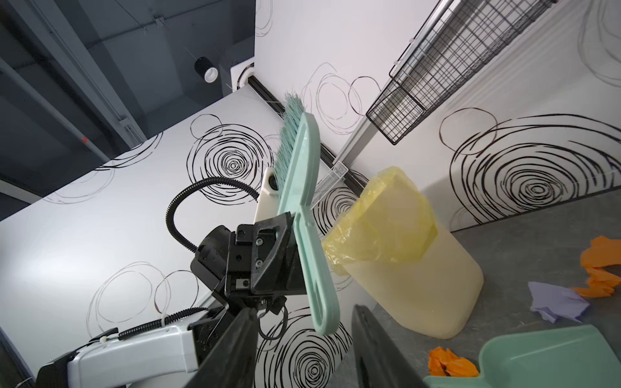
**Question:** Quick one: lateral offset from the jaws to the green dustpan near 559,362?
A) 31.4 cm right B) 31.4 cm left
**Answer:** A) 31.4 cm right

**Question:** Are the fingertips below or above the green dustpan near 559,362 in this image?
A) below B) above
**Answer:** B) above

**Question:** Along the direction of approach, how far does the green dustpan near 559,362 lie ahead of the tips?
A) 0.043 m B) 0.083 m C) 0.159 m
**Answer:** B) 0.083 m

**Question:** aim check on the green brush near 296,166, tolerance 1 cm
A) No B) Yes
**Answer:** A) No

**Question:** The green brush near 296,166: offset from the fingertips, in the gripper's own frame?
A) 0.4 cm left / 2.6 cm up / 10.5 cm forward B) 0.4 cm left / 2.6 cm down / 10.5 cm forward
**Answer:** A) 0.4 cm left / 2.6 cm up / 10.5 cm forward

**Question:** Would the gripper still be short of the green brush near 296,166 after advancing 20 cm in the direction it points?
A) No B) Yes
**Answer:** A) No

